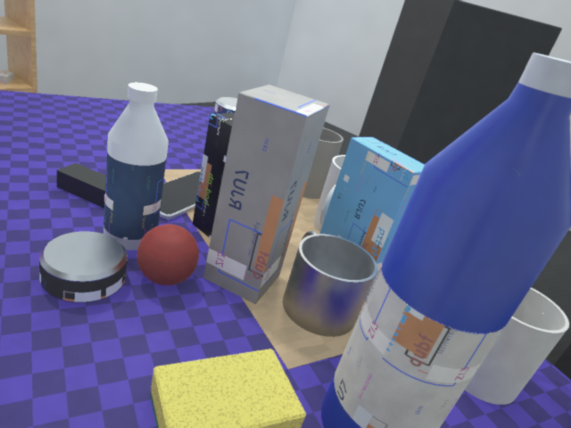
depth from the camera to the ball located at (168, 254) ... 17.2 inches
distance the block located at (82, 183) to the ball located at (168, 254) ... 8.8 inches
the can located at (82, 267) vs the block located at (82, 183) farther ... the block
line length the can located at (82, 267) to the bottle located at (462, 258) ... 13.4 inches
